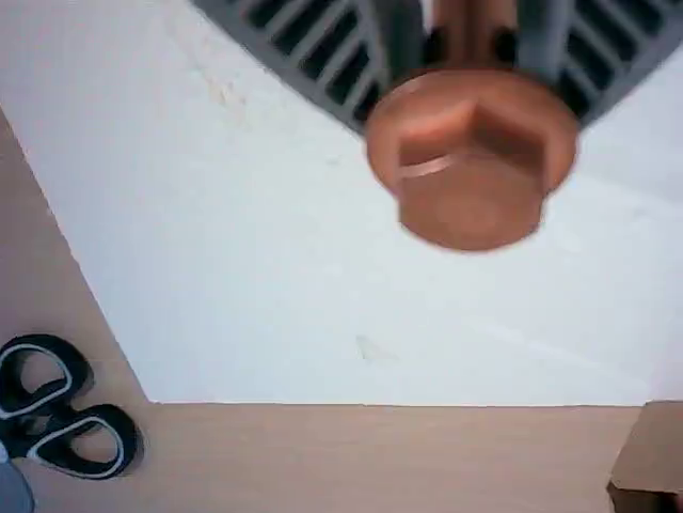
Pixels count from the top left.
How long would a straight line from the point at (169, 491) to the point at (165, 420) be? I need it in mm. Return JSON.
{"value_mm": 35}
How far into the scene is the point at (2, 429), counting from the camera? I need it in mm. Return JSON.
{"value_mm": 209}
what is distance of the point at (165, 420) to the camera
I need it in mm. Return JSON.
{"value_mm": 218}
